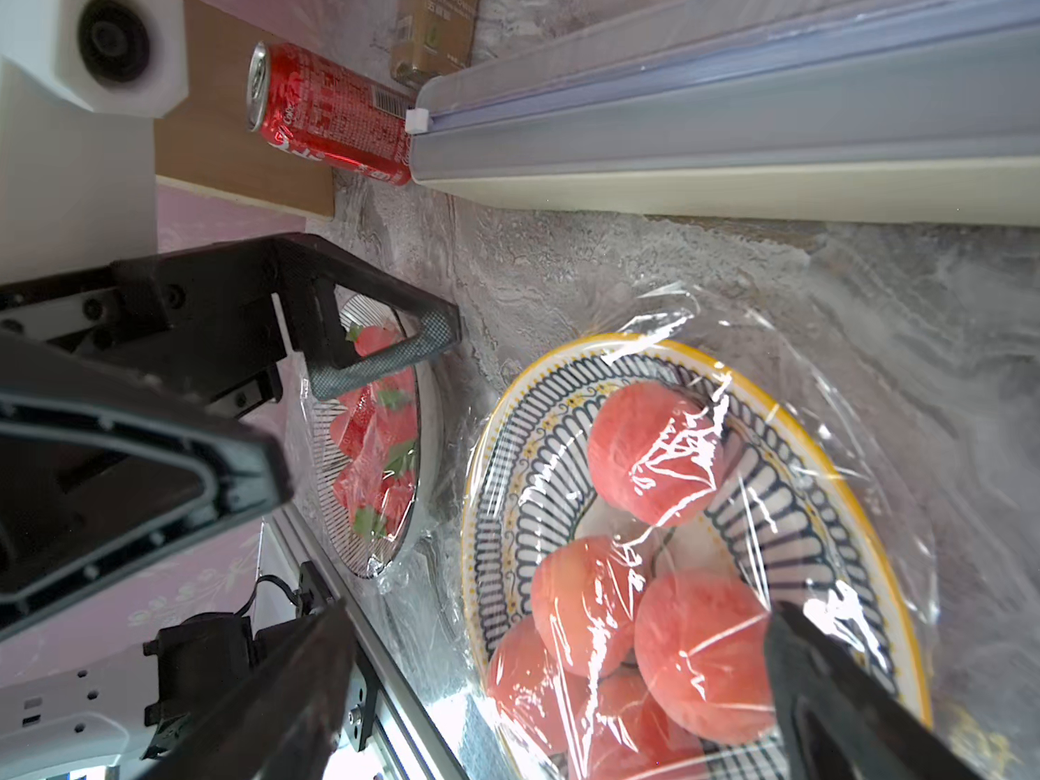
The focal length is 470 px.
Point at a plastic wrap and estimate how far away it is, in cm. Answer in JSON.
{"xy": [684, 485], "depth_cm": 16.2}
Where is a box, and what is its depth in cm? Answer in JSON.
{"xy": [422, 17], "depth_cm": 31.2}
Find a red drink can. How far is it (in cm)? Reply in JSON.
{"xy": [320, 110], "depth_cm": 32.3}
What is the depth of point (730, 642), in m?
0.140
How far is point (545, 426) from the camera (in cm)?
23.2
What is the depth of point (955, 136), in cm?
9.7
